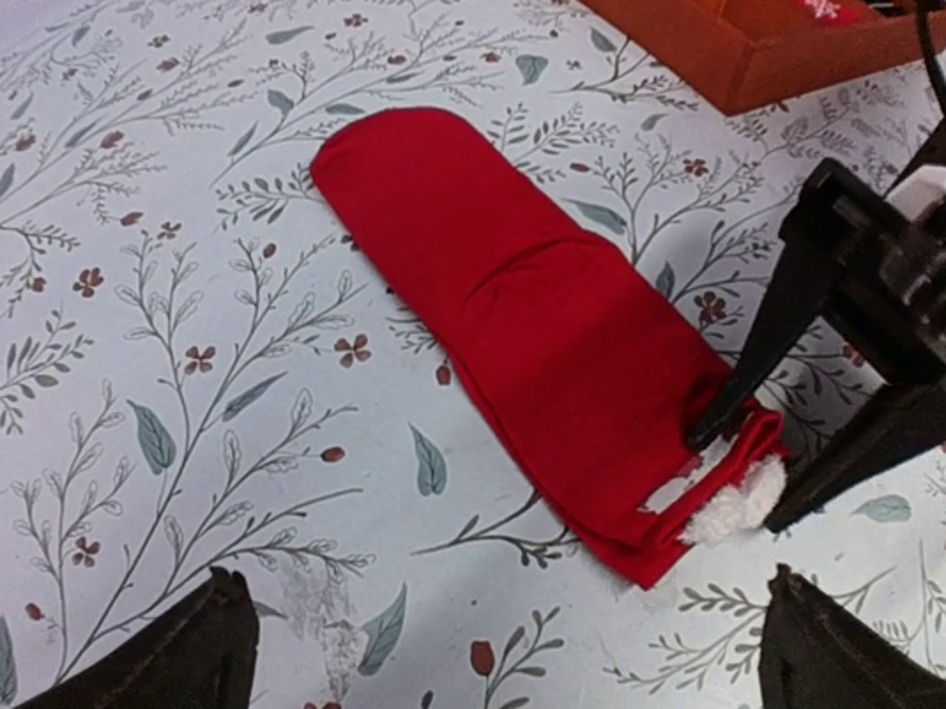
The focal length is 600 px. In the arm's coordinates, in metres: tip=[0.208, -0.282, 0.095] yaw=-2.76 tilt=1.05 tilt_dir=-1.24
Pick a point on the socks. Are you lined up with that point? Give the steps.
Socks: at (529, 313)
Where the gripper would land, going straight down: (482, 644)
Error right in the picture ≈ 0.015 m
Error up in the picture ≈ 0.119 m
Picture right, in the arm's axes = (cos(yaw), sin(yaw)) = (cos(-2.76), sin(-2.76)) = (-0.928, -0.372)
Picture up, in the arm's axes = (-sin(yaw), cos(yaw)) = (0.372, -0.928)
Move = error right × picture right + error up × picture up = 0.015 × (-0.928, -0.372) + 0.119 × (0.372, -0.928) = (0.030, -0.116) m
Target = tip + move = (0.208, -0.282) + (0.030, -0.116) = (0.238, -0.398) m
Length of the move = √(0.030² + (-0.116)²) = 0.120 m
Lined up (within 0.02 m)? 0.120 ≥ 0.02, so no
